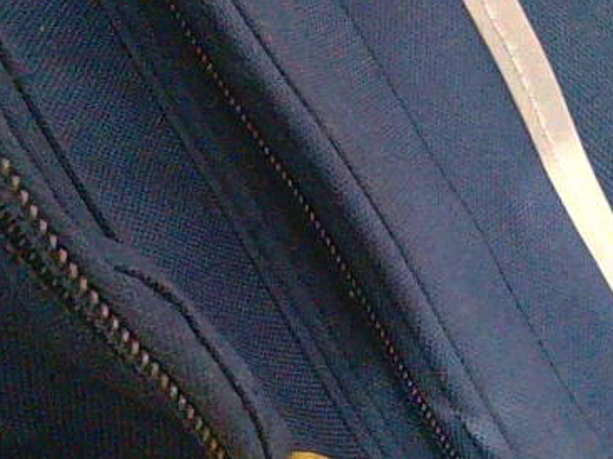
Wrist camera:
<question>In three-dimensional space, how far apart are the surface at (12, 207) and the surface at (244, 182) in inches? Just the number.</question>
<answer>1.6</answer>
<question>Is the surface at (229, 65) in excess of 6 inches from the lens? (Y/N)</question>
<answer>N</answer>
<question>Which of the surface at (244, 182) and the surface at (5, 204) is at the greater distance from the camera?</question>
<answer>surface at (244, 182)</answer>
